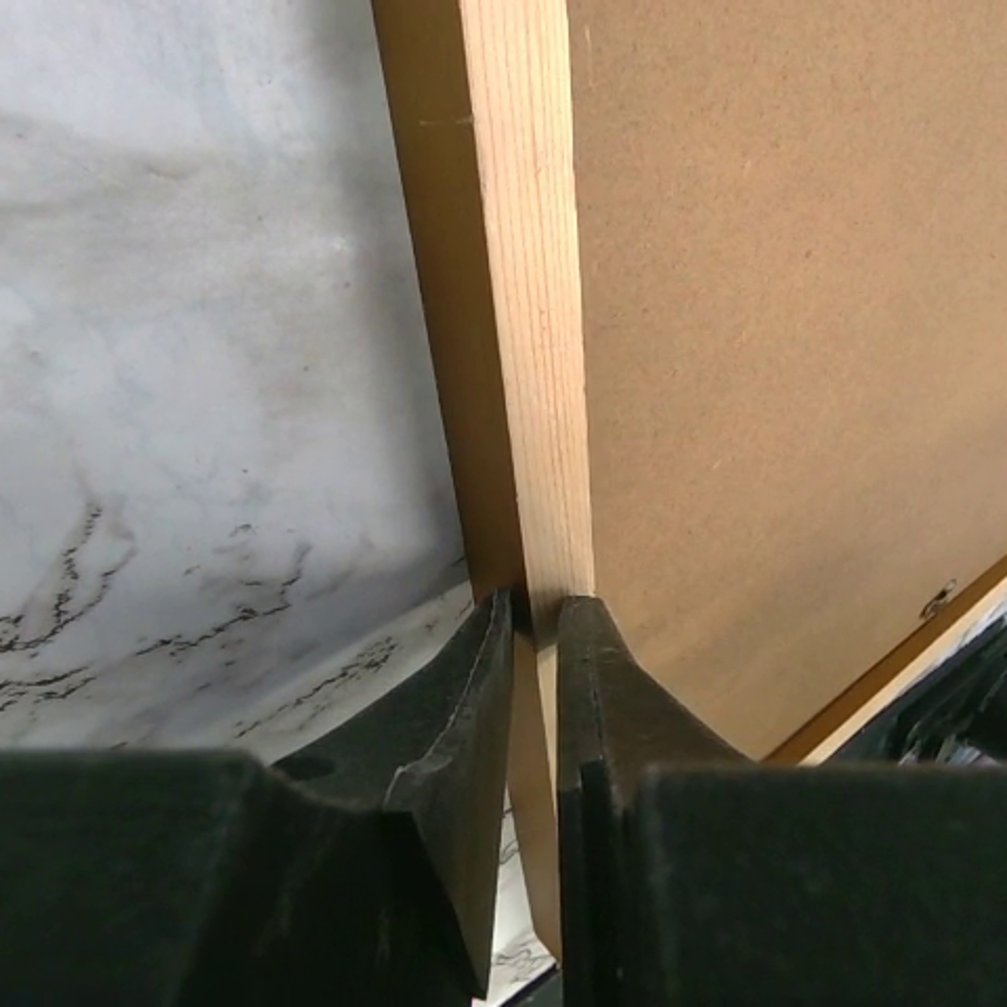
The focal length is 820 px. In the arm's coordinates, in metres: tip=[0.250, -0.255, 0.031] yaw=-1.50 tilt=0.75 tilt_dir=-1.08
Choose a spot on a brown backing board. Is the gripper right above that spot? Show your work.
Brown backing board: at (877, 225)
Going straight down, the gripper lands at: (487, 571)
Error right in the image ≈ 0.096 m
Error up in the image ≈ 0.051 m
Image right, in the arm's axes = (cos(yaw), sin(yaw)) = (cos(-1.50), sin(-1.50)) = (0.071, -0.997)
Image up, in the arm's axes = (-sin(yaw), cos(yaw)) = (0.997, 0.071)
Move = error right × image right + error up × image up = 0.096 × (0.071, -0.997) + 0.051 × (0.997, 0.071) = (0.058, -0.092) m
New position = tip + move = (0.250, -0.255) + (0.058, -0.092) = (0.308, -0.347) m
Length of the move = √(0.058² + (-0.092)²) = 0.109 m
Lined up (within 0.02 m)? 0.109 ≥ 0.02, so no
